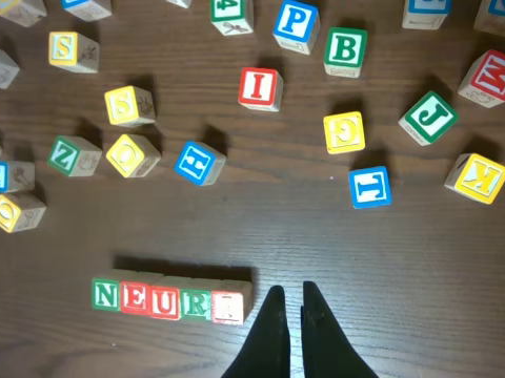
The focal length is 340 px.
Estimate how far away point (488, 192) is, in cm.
25.6
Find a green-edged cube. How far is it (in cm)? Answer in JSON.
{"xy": [430, 117], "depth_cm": 26.1}
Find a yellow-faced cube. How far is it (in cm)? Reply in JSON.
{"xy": [344, 127], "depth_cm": 27.4}
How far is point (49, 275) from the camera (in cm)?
37.0
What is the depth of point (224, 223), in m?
0.329
